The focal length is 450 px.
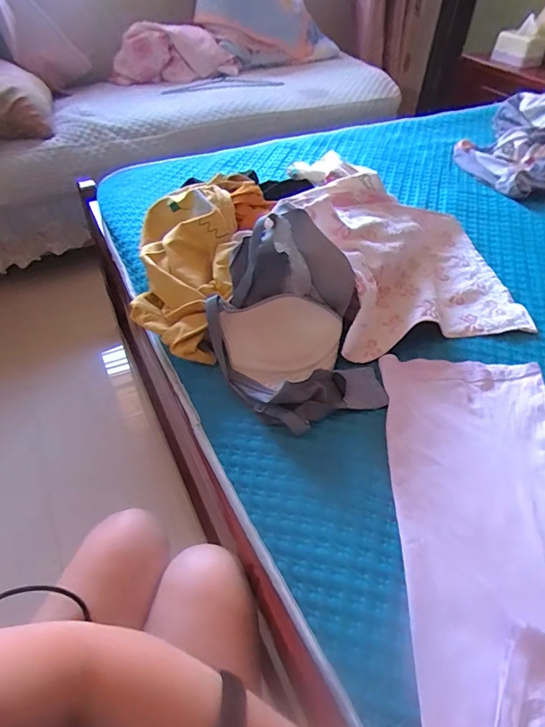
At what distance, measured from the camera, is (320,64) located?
175.0 cm

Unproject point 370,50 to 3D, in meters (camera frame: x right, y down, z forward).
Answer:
(0.426, -1.355, 1.946)

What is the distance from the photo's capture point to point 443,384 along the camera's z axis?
0.61m

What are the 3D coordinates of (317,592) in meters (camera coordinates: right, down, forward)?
(0.044, 0.227, 0.444)

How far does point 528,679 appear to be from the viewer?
0.37 m

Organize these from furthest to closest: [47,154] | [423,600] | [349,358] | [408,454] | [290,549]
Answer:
[47,154] > [349,358] > [408,454] > [290,549] > [423,600]

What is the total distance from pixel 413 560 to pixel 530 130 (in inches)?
43.75

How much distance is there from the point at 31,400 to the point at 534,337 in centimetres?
141.9

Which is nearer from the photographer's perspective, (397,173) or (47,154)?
(397,173)

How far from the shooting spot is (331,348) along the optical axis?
24.33 inches

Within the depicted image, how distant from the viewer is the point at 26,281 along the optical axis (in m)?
1.42

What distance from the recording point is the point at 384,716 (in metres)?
0.37

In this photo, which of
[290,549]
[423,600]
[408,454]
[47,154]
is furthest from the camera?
[47,154]

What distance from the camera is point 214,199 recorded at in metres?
0.73

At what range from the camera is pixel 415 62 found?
2.35 m

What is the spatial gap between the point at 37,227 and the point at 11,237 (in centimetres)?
8.0

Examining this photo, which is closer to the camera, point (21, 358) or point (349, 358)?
point (349, 358)

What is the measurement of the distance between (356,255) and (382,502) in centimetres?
34.4

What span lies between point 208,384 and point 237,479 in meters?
0.14

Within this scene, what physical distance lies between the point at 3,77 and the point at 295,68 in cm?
108.2

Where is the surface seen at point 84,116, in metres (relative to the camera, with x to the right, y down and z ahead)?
(-0.558, -0.731, 1.331)

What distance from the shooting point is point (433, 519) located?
0.47 meters

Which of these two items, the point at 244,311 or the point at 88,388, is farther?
the point at 88,388
